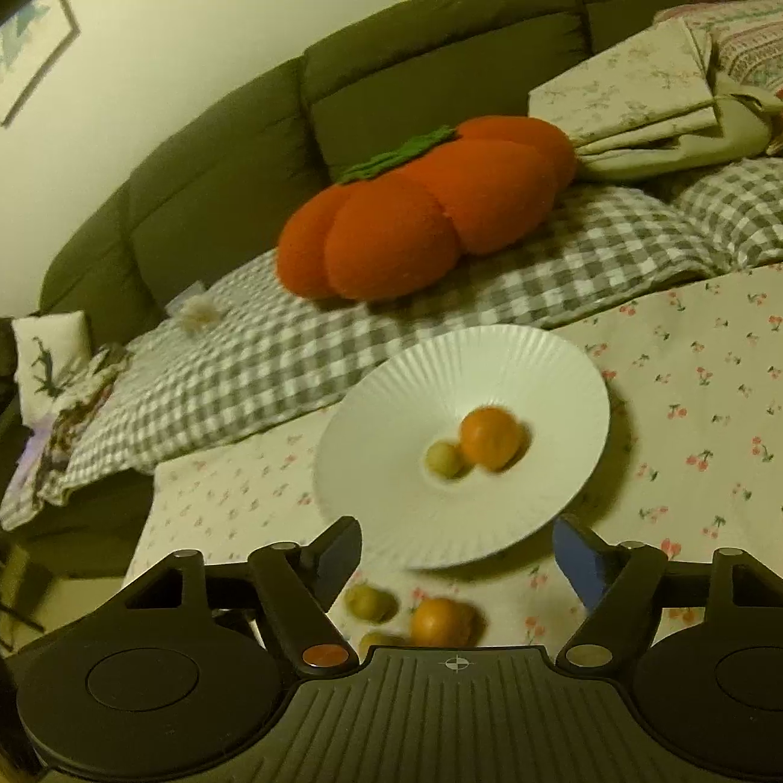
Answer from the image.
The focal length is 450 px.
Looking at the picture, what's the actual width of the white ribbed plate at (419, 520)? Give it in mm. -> 199 mm
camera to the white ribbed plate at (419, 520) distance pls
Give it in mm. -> 278 mm
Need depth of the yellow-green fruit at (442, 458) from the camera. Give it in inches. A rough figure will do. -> 12 in
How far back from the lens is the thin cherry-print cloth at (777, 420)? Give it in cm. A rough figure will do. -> 24 cm
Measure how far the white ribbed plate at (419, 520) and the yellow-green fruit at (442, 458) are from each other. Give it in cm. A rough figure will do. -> 5 cm
